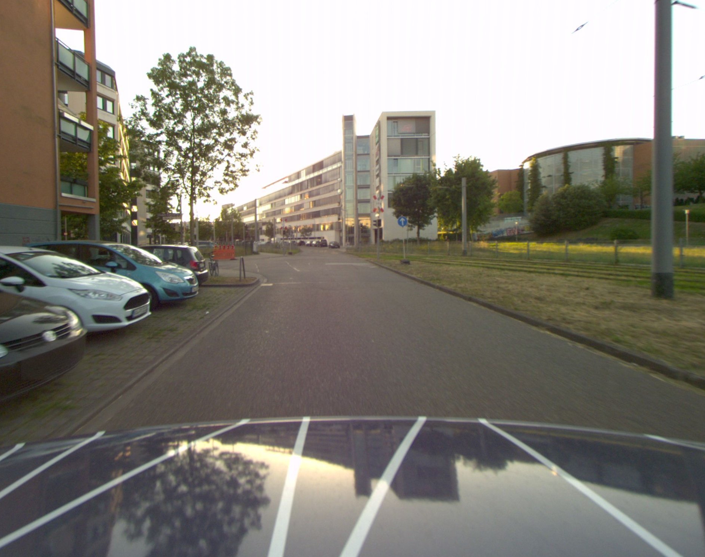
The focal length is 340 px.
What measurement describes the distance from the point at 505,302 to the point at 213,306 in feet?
24.0

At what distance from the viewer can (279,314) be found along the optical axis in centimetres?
793

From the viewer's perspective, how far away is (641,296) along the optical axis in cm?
951

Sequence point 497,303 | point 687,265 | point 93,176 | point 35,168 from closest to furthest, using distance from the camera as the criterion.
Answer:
point 497,303, point 35,168, point 93,176, point 687,265

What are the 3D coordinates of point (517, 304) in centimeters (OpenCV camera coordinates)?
(377, 57, 874)

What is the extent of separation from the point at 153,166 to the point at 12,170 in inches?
181

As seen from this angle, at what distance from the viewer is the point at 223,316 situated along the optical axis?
7.68m

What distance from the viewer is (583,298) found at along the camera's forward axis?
9411mm

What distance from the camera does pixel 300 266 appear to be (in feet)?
70.8

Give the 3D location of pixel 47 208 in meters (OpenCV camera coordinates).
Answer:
(-11.53, -2.58, 11.28)

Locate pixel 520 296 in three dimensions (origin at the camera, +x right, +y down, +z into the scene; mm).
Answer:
(4324, 424, 9829)

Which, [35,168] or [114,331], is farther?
[35,168]

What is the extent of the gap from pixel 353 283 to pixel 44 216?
11.9m

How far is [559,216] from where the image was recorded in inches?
2845

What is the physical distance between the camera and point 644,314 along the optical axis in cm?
729

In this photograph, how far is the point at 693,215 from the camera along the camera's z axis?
5406 centimetres

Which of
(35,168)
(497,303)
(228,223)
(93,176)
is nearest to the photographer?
(497,303)

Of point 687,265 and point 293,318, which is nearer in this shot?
point 293,318

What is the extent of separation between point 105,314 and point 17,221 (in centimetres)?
966

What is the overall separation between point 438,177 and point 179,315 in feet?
107

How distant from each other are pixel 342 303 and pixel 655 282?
6905mm

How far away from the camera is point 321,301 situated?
9.60m
